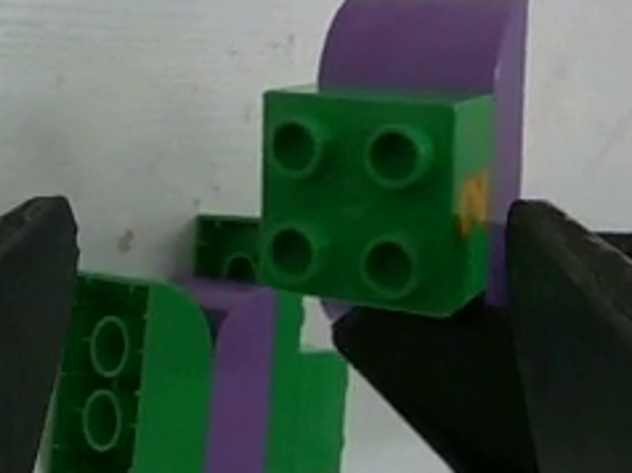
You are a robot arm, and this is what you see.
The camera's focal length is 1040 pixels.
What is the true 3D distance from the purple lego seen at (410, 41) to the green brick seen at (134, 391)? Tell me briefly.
roughly 10.6 cm

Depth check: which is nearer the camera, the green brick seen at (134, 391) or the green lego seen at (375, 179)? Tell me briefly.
The green lego is in front.

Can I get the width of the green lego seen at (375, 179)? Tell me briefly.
Around 3.4 cm across.

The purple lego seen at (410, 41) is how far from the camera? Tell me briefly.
Somewhere near 17.2 cm.

